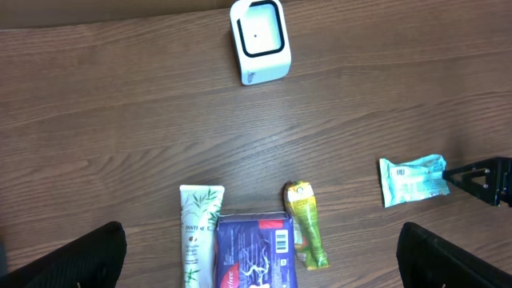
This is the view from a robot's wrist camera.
Query: How far back from the lens is the purple packet located at (254, 235) in mm? No need to be exact. Leave out the unit.
Result: 392
